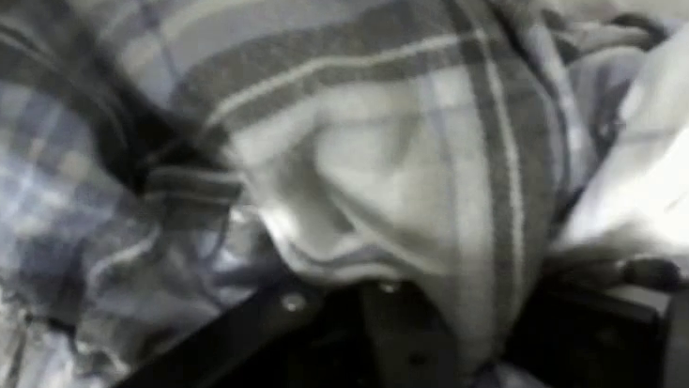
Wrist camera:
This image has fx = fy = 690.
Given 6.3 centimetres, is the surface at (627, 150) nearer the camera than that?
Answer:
no
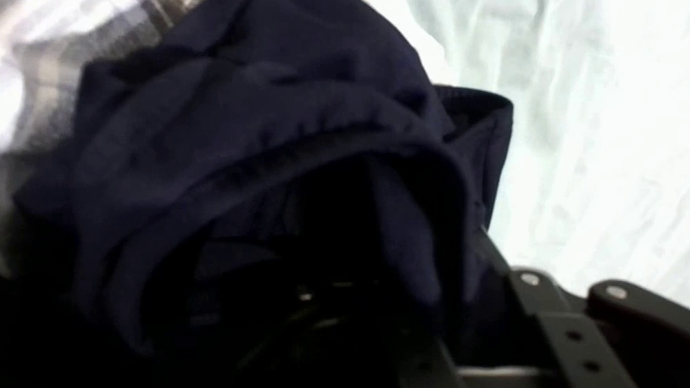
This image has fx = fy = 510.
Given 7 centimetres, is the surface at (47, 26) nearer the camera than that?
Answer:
no
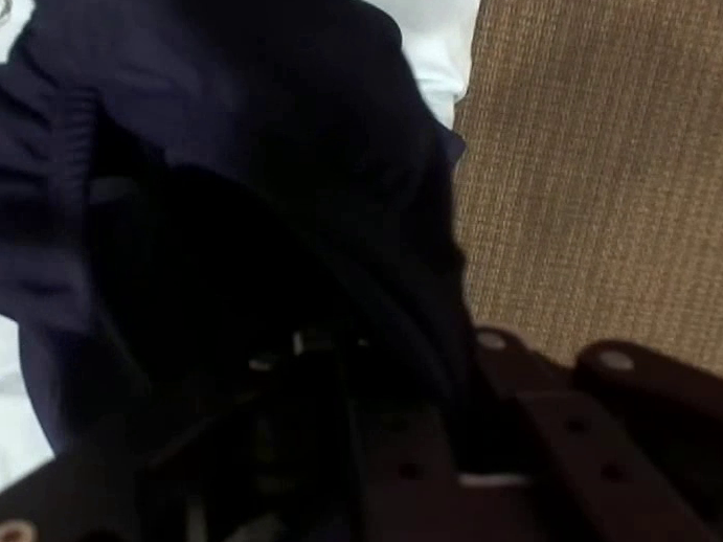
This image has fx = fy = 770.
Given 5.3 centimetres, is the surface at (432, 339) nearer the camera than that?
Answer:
no
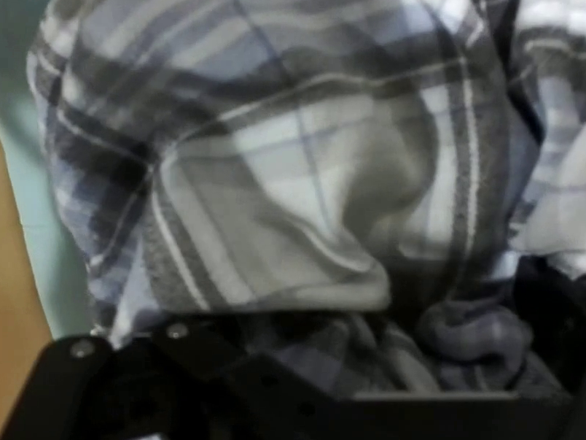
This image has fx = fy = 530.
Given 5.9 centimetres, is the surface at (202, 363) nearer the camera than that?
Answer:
no
